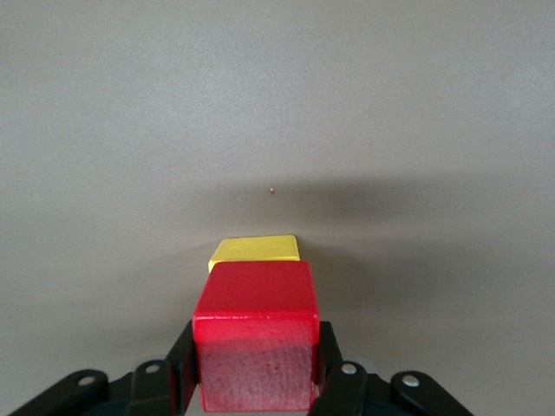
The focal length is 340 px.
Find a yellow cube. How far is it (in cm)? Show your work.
Location: (253, 250)
Endpoints: (211, 256), (297, 244)
Apparent size = √((297 − 211)² + (256 − 244)²) = 87 px
True size ≈ 5.2 cm
Distance = focal length × true size / apparent size = 340 × 5.2 / 87 = 20.3 cm
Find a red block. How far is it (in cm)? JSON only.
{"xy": [256, 333], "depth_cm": 13.3}
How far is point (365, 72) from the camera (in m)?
0.203
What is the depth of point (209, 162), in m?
0.215
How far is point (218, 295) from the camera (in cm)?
14.4
